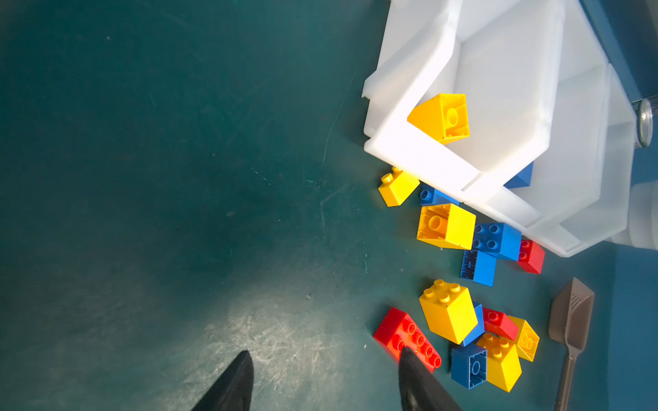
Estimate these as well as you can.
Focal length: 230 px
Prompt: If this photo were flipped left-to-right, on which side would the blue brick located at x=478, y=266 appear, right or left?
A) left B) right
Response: A)

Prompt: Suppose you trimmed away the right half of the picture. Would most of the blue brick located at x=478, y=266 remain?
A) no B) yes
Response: A)

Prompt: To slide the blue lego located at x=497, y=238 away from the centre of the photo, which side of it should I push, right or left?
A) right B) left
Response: B)

